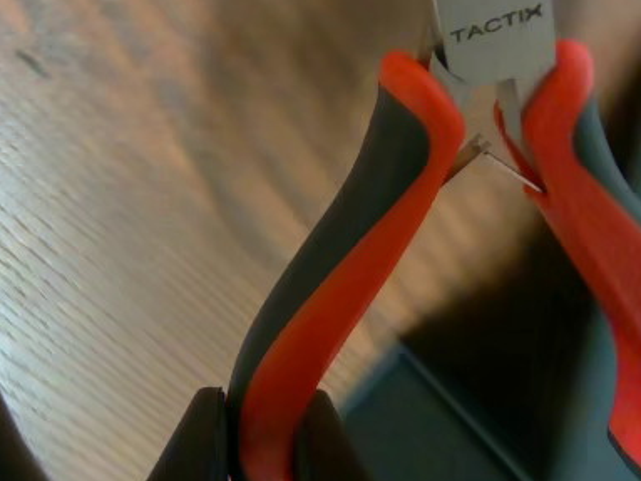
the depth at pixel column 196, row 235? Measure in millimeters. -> Approx. 166 mm.
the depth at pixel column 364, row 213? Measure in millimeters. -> Approx. 80 mm.
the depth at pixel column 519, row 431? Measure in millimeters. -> Approx. 161 mm.
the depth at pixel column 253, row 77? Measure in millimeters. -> Approx. 156 mm.
